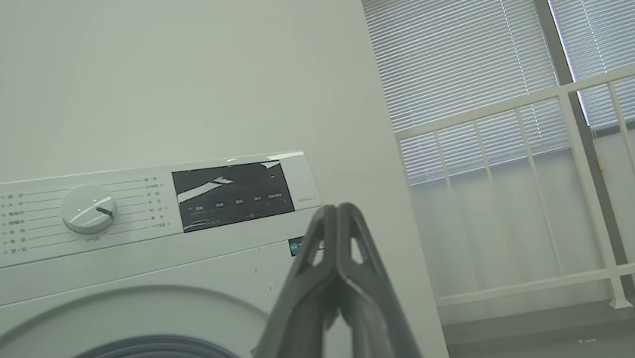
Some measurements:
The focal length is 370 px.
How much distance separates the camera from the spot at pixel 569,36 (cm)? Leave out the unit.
160.9
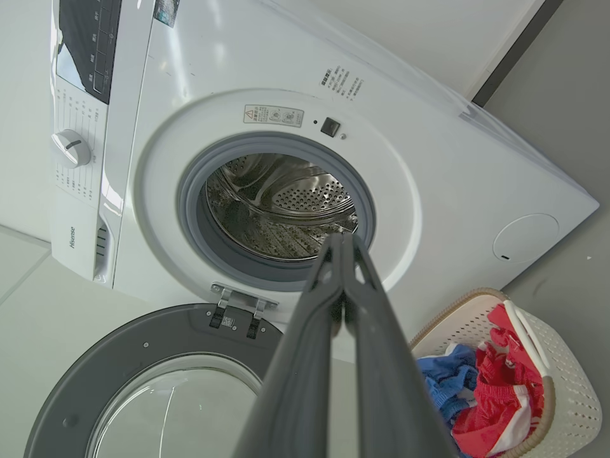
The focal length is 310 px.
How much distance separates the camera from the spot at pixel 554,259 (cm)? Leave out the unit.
53.4
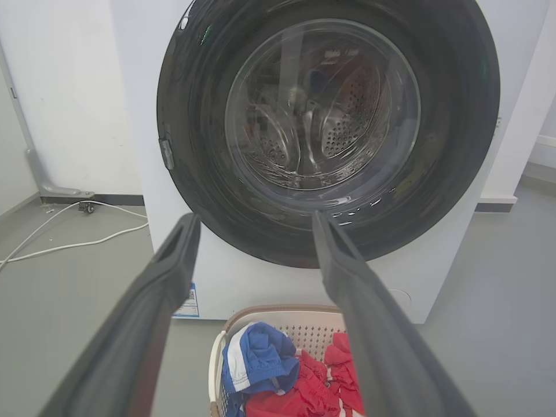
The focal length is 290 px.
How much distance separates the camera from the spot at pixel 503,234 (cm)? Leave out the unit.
107.0
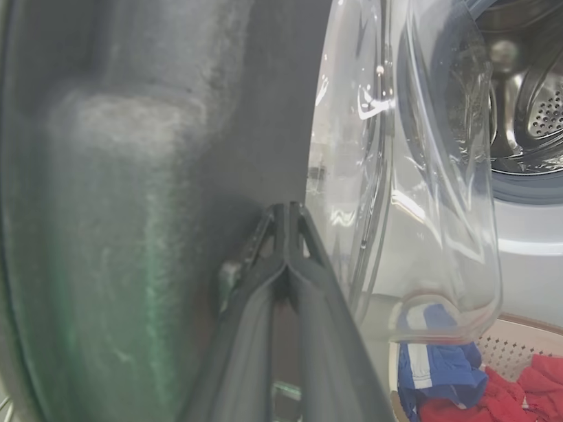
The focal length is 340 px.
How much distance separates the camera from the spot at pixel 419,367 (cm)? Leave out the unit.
45.8
